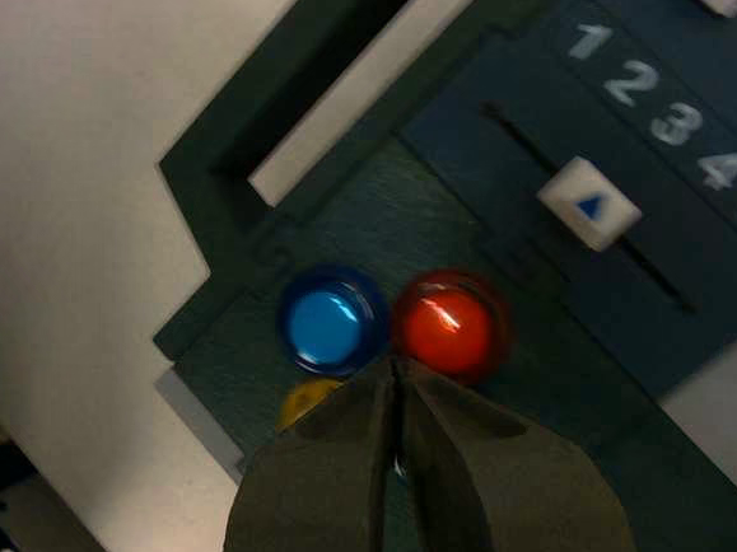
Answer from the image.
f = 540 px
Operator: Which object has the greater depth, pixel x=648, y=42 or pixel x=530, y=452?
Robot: pixel x=648, y=42
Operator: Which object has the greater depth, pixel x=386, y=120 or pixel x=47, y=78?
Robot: pixel x=47, y=78
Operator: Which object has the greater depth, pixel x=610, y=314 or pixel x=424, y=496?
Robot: pixel x=610, y=314
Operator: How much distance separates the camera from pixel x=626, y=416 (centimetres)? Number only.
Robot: 14.0
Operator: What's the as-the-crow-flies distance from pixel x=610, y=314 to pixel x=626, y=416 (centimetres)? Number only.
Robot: 2.7
